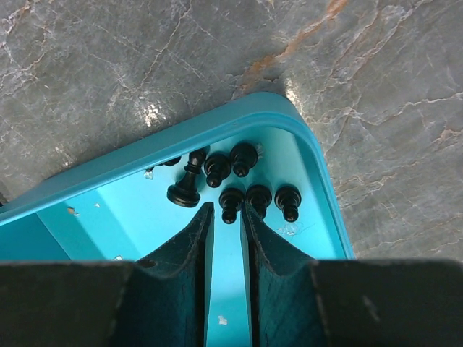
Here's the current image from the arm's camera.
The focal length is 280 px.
Prompt: To get the blue tray seen at 98,211 more centred, should the arm rotate the camera a bit left?
Response: yes

Prompt: Turning the photo upside down by flipping it top to bottom, on which side would the blue tray seen at 98,211 appear, left or right?
Response: left

